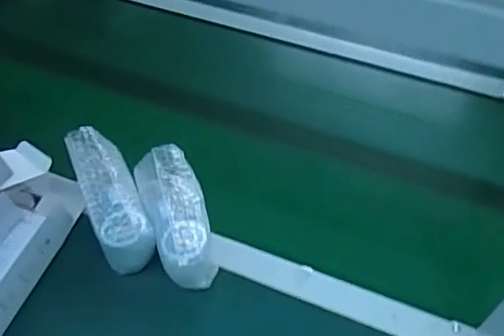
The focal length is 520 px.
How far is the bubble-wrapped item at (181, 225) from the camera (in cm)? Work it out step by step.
Edge pixels: (156, 147), (202, 289)
Real span ≈ 20.6 cm
Span in the image = √((202 − 156)² + (289 − 147)²) = 149 px
Depth = focal length × real span ÷ span in the image = 520 × 20.6 ÷ 149 = 71.9 cm
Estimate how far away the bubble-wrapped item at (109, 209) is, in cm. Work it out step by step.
Edge pixels: (81, 125), (138, 271)
Real span ≈ 21.3 cm
Span in the image = √((138 − 81)² + (271 − 125)²) = 157 px
Depth = focal length × real span ÷ span in the image = 520 × 21.3 ÷ 157 = 70.5 cm
